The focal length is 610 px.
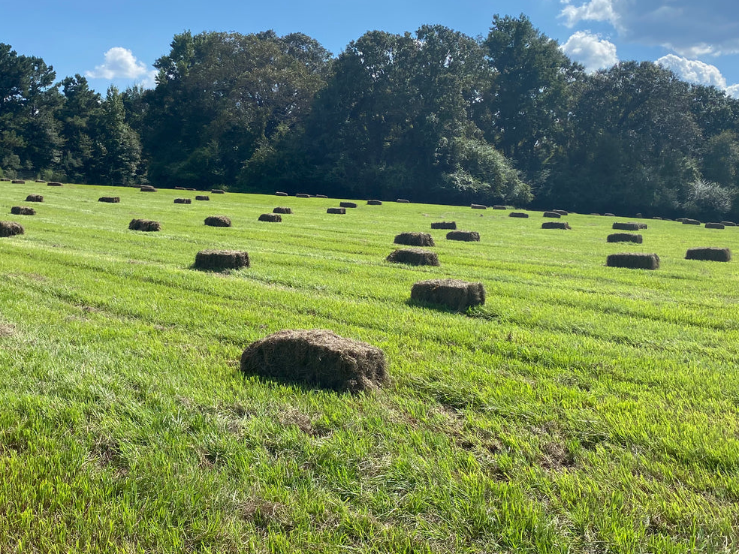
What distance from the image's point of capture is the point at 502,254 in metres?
19.4

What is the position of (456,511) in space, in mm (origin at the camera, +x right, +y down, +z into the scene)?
(529, 1440, 3822)

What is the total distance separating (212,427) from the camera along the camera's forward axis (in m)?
4.90

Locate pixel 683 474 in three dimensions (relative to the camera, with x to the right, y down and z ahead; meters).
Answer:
(2.15, 1.35, 4.32)

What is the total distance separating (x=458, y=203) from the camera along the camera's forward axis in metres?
61.4

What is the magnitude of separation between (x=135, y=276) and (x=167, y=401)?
740cm

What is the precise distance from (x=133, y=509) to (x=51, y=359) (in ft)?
10.8

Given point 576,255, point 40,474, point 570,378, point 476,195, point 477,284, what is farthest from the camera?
point 476,195

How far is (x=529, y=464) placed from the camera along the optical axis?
14.7ft

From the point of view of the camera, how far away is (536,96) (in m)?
78.5

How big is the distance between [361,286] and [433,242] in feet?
33.8

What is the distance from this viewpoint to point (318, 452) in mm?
4524

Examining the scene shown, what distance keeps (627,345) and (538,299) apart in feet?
10.6

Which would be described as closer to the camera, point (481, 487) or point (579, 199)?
point (481, 487)

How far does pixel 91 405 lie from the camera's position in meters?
5.23

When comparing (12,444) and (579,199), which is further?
(579,199)

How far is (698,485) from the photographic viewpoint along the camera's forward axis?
165 inches

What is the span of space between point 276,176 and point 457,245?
4933cm

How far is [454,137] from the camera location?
64515 millimetres

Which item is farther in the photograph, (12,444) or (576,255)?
(576,255)

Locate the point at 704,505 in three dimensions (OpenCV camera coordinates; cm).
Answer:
(208, 142, 393)

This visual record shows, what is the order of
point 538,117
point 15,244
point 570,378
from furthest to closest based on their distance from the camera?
point 538,117
point 15,244
point 570,378

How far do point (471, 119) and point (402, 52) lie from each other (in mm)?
14024
